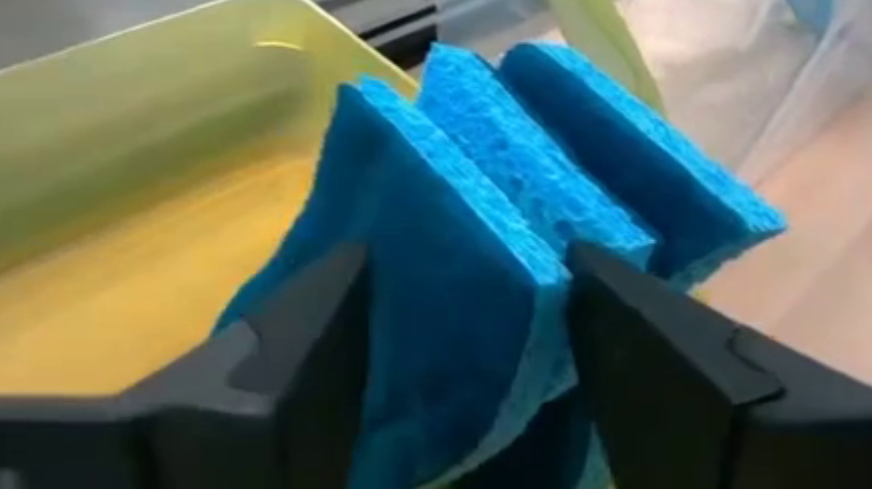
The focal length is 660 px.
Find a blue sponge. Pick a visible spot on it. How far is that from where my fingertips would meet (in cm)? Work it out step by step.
Where the fingertips would meet: at (481, 273), depth ≈ 11.0 cm
Blue sponge: at (705, 212), depth ≈ 11.4 cm
Ahead = object depth − fingertip depth = 11.4 − 11.0 = 0.4 cm
Right of the fingertips ≈ 4.0 cm
Down from the fingertips ≈ -1.0 cm
Distance = √(ahead² + right² + down²) = √(0.4² + 4.0² + (-1.0)²) = 4.1 cm
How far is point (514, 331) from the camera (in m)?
0.093
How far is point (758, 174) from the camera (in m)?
0.266
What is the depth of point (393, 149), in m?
0.104
